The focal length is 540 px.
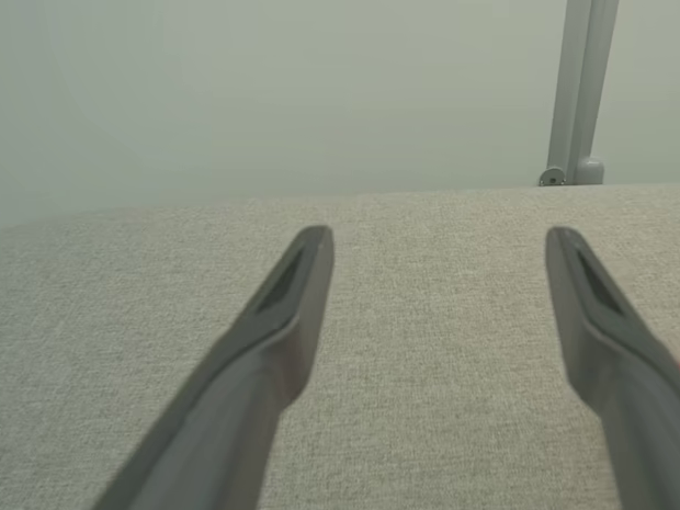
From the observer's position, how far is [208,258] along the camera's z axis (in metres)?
0.348

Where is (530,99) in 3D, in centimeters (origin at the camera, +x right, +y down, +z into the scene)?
(24.2, -19.9, 64.2)

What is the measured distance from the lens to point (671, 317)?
25.3cm

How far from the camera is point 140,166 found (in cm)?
72.2

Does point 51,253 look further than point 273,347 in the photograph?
Yes

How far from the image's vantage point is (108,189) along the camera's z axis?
74.3 cm

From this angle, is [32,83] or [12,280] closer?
[12,280]

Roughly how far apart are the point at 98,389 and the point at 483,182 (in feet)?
1.856

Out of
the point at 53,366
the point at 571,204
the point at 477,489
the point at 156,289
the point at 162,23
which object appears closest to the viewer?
the point at 477,489

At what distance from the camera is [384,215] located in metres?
0.376

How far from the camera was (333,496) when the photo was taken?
0.672 ft

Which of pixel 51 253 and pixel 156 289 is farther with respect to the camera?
pixel 51 253

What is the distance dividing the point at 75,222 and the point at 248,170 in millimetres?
316

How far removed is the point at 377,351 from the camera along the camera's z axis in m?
0.259

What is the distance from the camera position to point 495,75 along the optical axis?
62.8cm

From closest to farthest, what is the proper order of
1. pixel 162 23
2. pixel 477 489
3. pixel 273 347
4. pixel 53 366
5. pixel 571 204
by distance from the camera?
pixel 273 347
pixel 477 489
pixel 53 366
pixel 571 204
pixel 162 23

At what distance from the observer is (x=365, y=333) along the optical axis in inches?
10.65

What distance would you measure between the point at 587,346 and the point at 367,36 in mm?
597

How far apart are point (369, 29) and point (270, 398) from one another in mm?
601

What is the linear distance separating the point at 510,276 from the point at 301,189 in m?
0.469

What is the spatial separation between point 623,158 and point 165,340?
65.6 centimetres

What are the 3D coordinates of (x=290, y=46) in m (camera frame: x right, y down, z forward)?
(-0.057, -0.244, 0.624)

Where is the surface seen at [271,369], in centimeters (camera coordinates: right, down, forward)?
(-0.9, 1.6, 7.9)
